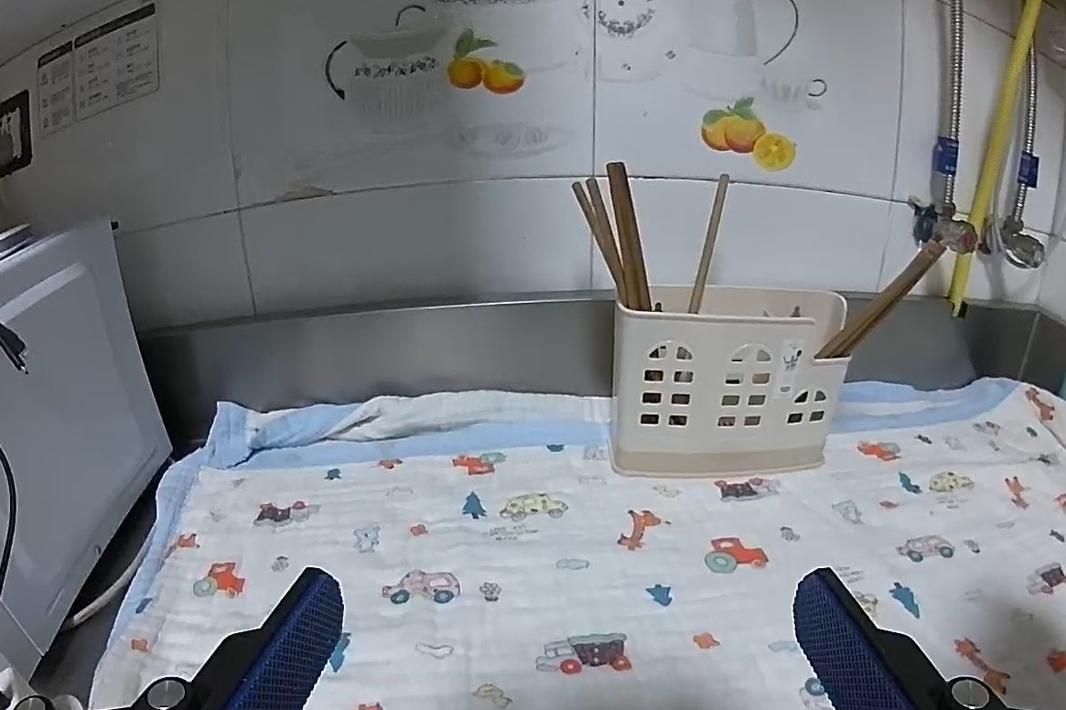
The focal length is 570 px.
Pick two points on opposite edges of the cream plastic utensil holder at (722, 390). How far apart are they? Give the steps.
Real size ≈ 15.5 cm
Edges: (727, 475), (734, 289)
Size in the image = √((734 − 727)² + (475 − 289)²) = 186 px
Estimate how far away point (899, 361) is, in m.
0.581
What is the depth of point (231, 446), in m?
0.472
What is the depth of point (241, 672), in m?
0.071
